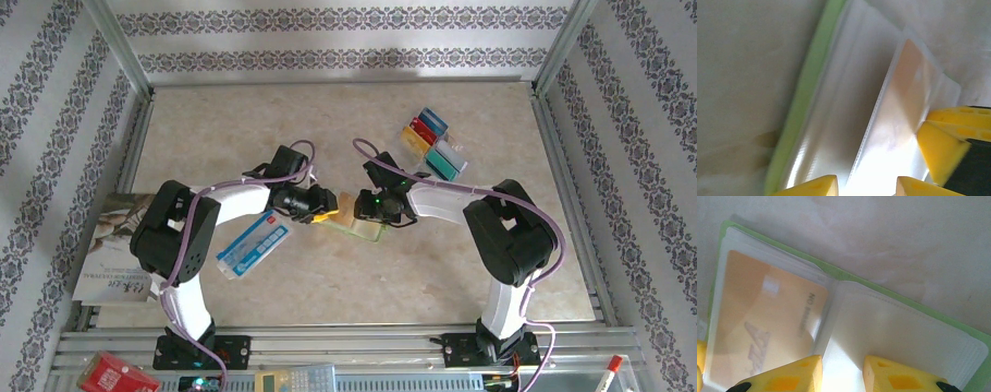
The side-to-side move that centers the gripper on the pale orange card near [907, 97] is 1.0 inches right.
In the photo, the card holder near [812, 86] is found to the left of the gripper.
The forward offset of the pale orange card near [907, 97] from the gripper's fingertips along the gripper's pointing direction is 2.0 inches.
Along where the gripper points, the separation between its tips and the card holder near [812, 86] is 0.7 inches.
